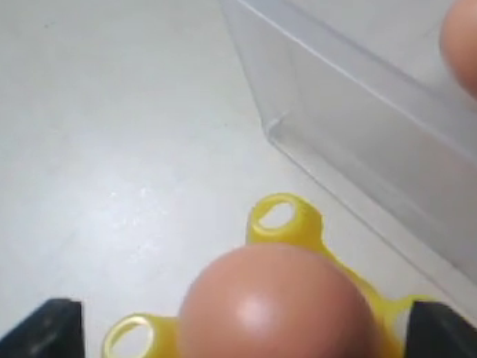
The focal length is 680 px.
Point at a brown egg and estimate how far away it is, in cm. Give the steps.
Location: (276, 329)
Edges: (178, 348), (379, 348)
Apparent size = 379 - 178 = 201 px
Physical size ~ 4.0 cm
Depth = focal length * physical size / apparent size = 680 * 4.0 / 201 = 13.5 cm
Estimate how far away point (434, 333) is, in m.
0.10
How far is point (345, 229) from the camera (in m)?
0.22
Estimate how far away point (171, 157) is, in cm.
25.9
